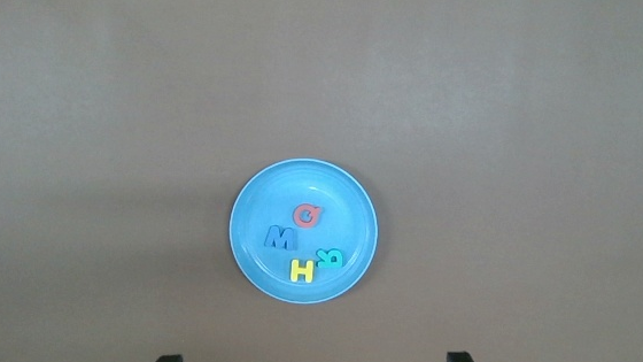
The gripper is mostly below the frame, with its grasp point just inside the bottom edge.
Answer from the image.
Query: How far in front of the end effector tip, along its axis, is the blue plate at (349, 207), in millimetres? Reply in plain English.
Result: The blue plate at (349, 207): 442 millimeters.
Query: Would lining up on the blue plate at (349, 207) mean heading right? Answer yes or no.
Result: yes
